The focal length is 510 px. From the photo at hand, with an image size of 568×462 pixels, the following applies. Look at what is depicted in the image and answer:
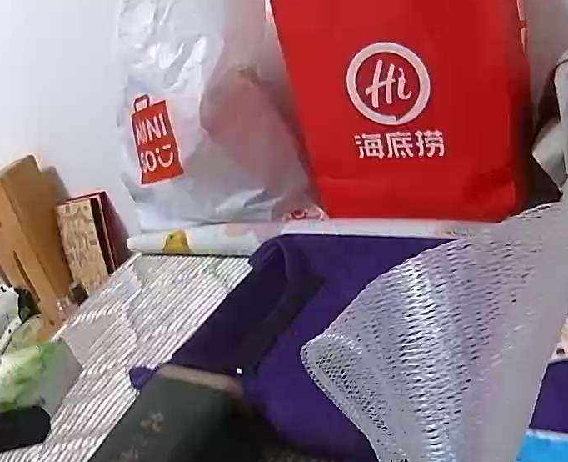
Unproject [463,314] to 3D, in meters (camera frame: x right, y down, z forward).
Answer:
(0.036, 0.017, 0.098)

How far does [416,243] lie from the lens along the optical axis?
440mm

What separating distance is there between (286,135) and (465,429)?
1.754 ft

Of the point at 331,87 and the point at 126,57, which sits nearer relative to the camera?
the point at 331,87

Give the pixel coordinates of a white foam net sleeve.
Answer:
(460, 386)

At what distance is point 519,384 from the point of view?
0.09 meters

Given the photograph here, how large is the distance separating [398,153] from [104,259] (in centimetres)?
69.3

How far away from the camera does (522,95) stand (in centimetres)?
45.0

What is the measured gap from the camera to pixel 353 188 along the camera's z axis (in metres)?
0.56

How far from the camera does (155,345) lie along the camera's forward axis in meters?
0.49

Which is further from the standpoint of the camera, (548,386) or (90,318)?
(90,318)

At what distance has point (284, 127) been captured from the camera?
0.60 metres

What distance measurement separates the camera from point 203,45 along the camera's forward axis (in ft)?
1.75

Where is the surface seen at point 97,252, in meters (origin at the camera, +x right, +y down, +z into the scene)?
(-0.382, 0.024, 0.996)

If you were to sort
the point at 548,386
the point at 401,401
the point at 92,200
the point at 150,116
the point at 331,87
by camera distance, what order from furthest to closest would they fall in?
the point at 92,200
the point at 150,116
the point at 331,87
the point at 548,386
the point at 401,401

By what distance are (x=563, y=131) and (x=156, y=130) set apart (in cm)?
43.0

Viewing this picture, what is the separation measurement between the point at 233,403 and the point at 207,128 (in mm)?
327

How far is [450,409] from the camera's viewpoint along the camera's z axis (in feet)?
0.29
